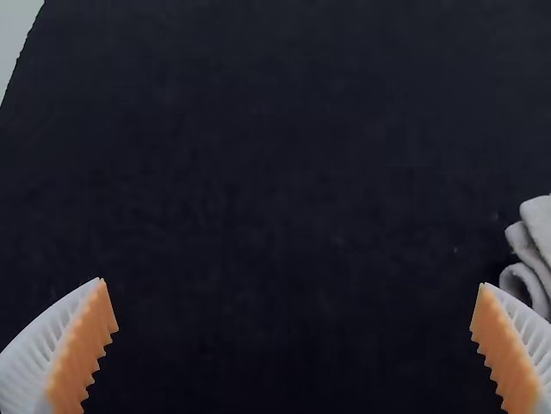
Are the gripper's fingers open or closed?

The fingers are wide open, with nothing held between them.

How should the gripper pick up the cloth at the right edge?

Move right until the cloth is between the fingers, then pinch it gently and lift it slowly.

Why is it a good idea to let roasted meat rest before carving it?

Resting helps the meat keep more of its juices when it is cut.

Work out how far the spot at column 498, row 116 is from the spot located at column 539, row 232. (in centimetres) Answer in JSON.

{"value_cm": 11.4}

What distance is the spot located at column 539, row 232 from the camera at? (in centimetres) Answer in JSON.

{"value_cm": 19.9}

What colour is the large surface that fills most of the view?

Very dark, nearly black

